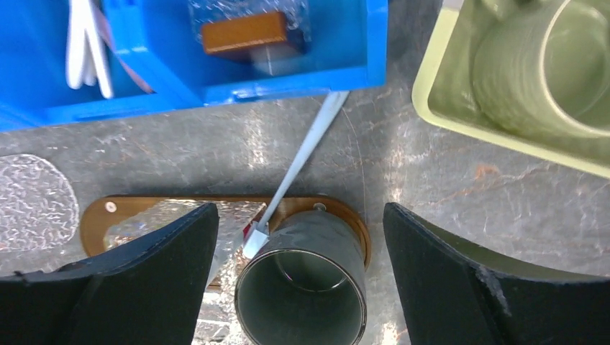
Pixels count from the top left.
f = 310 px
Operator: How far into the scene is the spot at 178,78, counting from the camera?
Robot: Looks like 21.3 cm.
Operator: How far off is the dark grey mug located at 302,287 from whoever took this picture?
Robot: Roughly 28.7 cm.
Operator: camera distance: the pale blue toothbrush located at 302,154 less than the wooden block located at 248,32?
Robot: no
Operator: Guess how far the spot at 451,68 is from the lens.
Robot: The depth is 25.5 cm.
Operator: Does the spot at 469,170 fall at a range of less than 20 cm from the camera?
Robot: no
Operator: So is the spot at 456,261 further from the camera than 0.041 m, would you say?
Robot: yes
